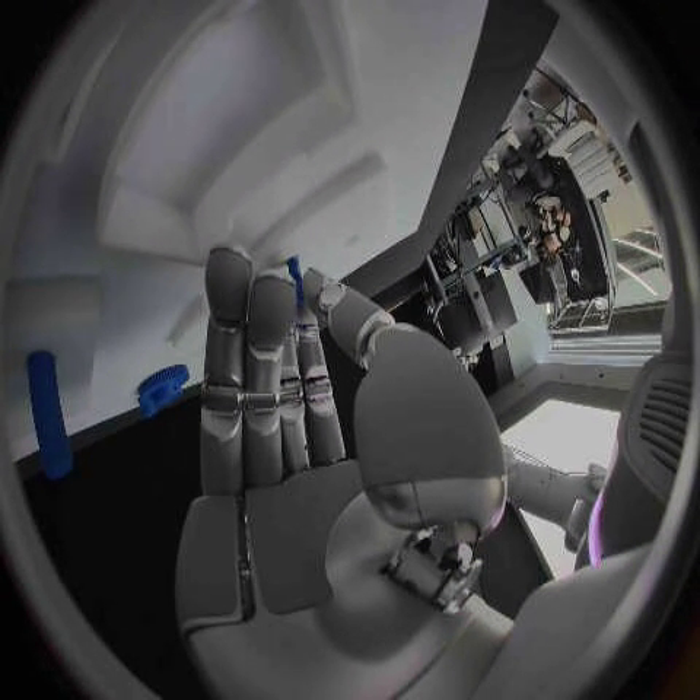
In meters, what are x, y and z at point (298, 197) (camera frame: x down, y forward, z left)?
(-0.057, 0.080, 0.022)

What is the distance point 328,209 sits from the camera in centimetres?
9.7

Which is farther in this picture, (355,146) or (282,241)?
(282,241)

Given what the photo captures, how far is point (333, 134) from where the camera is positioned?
59 mm

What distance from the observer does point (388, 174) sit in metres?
0.10

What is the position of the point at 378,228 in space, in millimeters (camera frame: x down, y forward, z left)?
(-86, 160, -29)

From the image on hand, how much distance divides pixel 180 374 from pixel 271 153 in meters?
0.20

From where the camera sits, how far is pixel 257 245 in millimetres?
95

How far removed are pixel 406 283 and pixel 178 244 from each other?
1388 mm

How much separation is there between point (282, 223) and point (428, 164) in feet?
0.33

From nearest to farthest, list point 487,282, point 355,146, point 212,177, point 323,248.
1. point 212,177
2. point 355,146
3. point 323,248
4. point 487,282

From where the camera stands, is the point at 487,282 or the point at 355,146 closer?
the point at 355,146

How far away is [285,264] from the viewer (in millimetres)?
127

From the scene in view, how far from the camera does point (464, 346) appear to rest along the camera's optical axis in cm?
118.2

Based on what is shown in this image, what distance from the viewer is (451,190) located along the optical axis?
0.525 feet

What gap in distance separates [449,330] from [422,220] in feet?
3.79

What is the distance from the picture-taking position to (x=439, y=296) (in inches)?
43.89

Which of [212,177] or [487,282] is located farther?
[487,282]

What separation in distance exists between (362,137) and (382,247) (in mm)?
160

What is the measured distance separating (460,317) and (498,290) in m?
0.31

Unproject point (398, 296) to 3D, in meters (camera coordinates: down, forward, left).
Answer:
(-0.300, 1.350, -0.383)

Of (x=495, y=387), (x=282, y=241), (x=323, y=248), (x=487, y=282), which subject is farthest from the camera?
(x=495, y=387)

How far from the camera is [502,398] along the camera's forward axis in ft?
8.89
